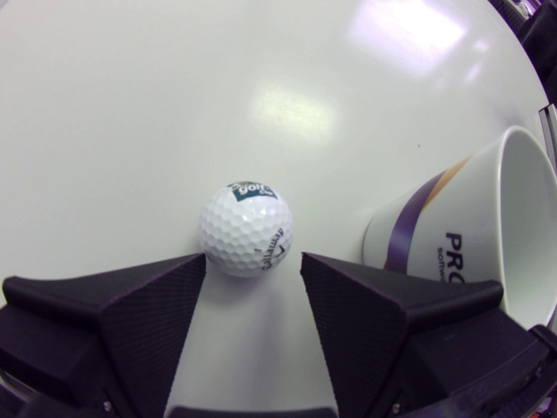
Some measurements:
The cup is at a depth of 5.8 centimetres.
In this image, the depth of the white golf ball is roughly 11.4 centimetres.
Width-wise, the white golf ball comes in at 4.4 centimetres.
